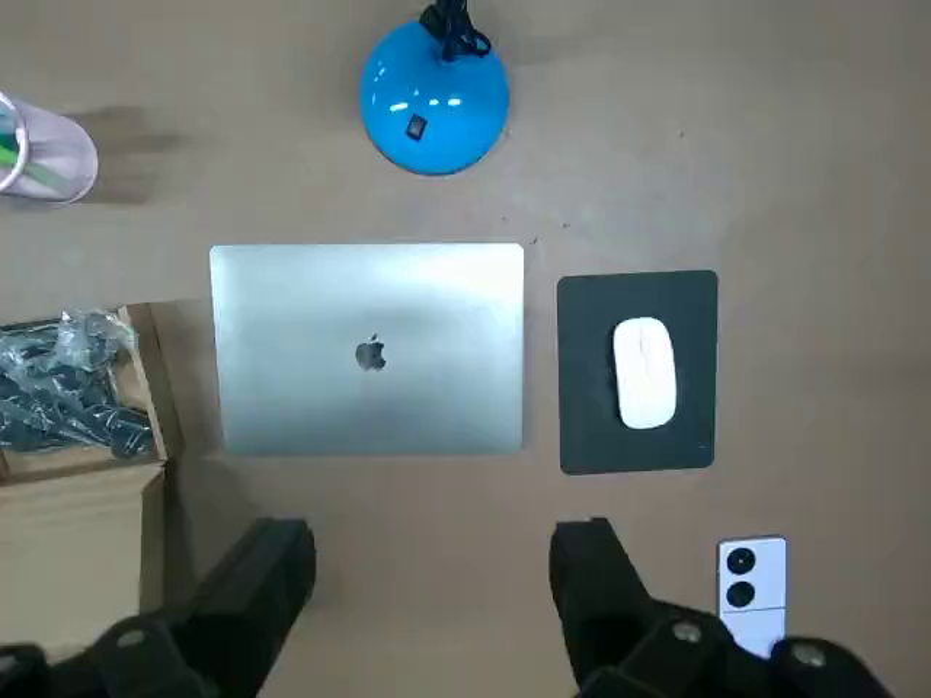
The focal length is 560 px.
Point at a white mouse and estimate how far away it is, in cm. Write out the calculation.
Position in the image: (643, 374)
Edges: (640, 317), (650, 427)
Size in the image = sqrt((650 - 640)**2 + (427 - 317)**2) = 110 px
True size ~ 11.2 cm
Depth = focal length * true size / size in the image = 560 * 11.2 / 110 = 57.0 cm
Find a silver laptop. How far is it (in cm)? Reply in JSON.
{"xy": [370, 349], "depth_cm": 56.0}
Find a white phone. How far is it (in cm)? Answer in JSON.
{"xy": [752, 588], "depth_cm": 61.3}
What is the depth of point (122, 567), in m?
0.506
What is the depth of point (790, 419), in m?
0.587
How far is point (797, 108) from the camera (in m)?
0.540
